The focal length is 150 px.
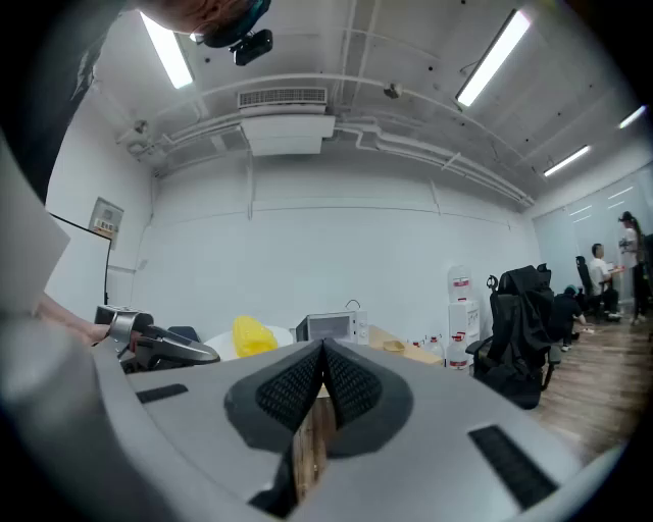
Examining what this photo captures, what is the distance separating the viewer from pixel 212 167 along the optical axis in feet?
5.156

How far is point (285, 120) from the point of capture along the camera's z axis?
1.107 meters

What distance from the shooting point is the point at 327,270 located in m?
1.507

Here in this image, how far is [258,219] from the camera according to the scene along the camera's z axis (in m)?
1.525

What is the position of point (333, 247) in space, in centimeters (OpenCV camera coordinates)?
(6.7, -15.6, 155.4)

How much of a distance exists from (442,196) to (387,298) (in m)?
1.755

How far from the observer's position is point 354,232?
1.606m

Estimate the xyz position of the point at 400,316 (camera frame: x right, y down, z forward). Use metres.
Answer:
(0.786, 0.575, 1.502)

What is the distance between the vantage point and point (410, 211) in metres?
1.737

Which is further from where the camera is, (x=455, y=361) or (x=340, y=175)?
(x=340, y=175)

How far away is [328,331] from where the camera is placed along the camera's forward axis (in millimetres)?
1007

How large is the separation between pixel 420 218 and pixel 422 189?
1.659 feet

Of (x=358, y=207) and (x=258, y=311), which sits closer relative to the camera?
(x=258, y=311)

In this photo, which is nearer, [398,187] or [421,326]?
[421,326]

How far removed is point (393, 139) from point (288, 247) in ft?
5.246

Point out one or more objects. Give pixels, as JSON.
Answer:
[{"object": "corn", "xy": [253, 335]}]

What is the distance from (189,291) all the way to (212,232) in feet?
2.230

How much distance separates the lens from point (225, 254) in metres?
1.428
